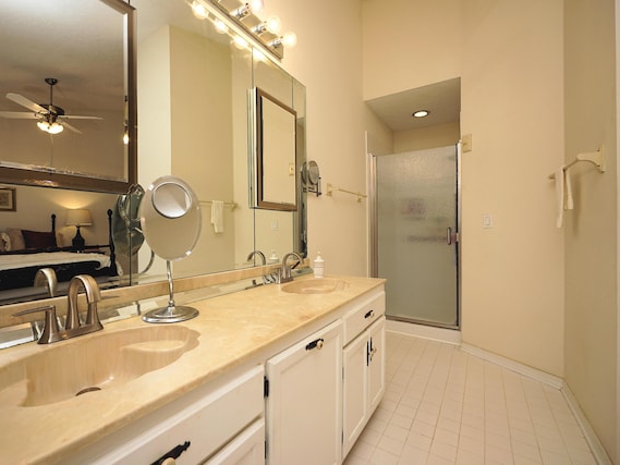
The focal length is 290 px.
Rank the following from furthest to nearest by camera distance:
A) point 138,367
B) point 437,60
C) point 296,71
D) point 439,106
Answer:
1. point 439,106
2. point 437,60
3. point 296,71
4. point 138,367

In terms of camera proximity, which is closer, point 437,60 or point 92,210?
point 92,210

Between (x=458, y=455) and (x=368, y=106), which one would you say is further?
(x=368, y=106)

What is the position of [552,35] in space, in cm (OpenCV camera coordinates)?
(160, -130, 197)

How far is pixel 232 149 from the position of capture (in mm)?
1417

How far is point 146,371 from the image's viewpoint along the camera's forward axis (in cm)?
75

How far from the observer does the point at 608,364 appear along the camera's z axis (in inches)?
51.4

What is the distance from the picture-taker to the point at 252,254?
5.13ft

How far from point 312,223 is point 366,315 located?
84cm

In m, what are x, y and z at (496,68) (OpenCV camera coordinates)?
(1.41, -1.25, 2.25)

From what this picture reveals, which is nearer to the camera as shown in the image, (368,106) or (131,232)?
(131,232)

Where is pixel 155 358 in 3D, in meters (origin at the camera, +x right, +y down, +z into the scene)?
(-0.42, 0.34, 0.76)

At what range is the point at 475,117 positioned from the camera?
2.42 m

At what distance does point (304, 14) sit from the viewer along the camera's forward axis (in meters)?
2.01

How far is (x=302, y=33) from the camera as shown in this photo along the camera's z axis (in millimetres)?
2005

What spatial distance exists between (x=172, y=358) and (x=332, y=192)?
72.1 inches

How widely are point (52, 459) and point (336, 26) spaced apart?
2936 millimetres

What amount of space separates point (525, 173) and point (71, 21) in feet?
8.57

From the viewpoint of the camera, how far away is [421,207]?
9.47 feet

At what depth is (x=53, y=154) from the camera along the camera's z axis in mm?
801

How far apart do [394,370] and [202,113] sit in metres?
2.10

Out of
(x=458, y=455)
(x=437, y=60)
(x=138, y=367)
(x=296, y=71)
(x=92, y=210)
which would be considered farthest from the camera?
(x=437, y=60)

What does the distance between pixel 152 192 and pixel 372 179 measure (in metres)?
2.47
